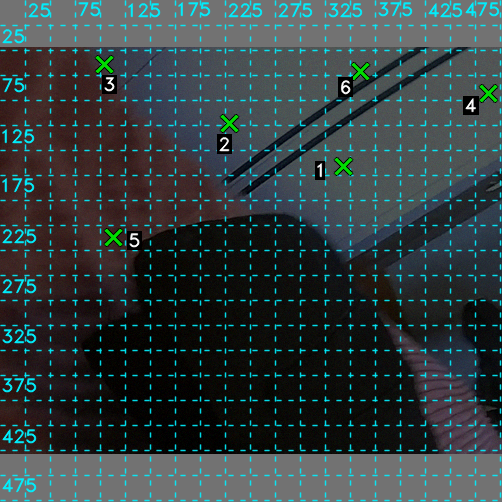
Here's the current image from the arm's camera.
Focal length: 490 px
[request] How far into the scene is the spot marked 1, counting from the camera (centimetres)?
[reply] 132.2 centimeters
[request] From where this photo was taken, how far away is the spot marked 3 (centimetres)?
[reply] 102.5 centimeters
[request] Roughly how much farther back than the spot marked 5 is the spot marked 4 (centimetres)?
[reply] 94.8 centimeters
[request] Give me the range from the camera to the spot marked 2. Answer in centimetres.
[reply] 118.3 centimeters
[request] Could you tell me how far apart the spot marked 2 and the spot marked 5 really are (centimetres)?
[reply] 99.4 centimeters
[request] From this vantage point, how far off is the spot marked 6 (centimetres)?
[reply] 112.1 centimeters
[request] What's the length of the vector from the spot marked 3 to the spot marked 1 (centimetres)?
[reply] 67.8 centimeters
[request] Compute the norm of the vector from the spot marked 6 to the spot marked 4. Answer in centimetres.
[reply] 37.8 centimeters
